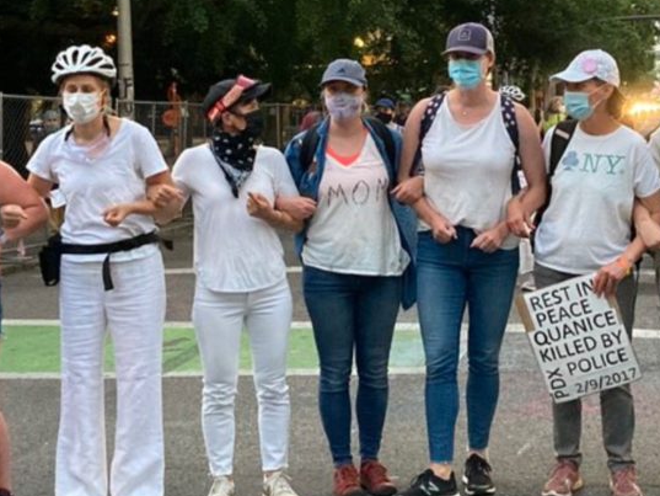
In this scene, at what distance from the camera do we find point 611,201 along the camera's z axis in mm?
5137

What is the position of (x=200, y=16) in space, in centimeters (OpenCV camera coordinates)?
(-208, -373, 1990)

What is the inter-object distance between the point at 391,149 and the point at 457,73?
0.44 meters

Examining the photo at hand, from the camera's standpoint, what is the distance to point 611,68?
201 inches

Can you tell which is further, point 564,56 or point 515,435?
point 564,56

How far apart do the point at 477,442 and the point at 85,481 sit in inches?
65.2

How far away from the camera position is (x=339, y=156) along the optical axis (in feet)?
17.2

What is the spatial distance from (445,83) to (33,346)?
2540 cm

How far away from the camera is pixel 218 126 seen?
515 cm

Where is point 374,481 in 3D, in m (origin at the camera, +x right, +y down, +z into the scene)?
(0.19, 1.00, 5.43)

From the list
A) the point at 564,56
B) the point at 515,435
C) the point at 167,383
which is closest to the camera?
the point at 515,435

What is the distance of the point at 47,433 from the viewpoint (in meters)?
6.62

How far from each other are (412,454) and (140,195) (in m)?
1.93

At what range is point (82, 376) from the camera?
513 cm

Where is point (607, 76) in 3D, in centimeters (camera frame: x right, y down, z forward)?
(115, -71, 512)

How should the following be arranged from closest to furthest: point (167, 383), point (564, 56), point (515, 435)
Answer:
point (515, 435) < point (167, 383) < point (564, 56)

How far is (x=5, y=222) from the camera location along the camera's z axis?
4.94 metres

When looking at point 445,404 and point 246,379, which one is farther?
point 246,379

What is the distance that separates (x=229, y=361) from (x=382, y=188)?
0.96 metres

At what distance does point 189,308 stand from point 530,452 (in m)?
5.54

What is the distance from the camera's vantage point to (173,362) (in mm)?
8485

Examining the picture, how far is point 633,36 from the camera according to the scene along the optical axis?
65.6 m

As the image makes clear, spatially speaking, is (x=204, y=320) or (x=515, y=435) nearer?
(x=204, y=320)
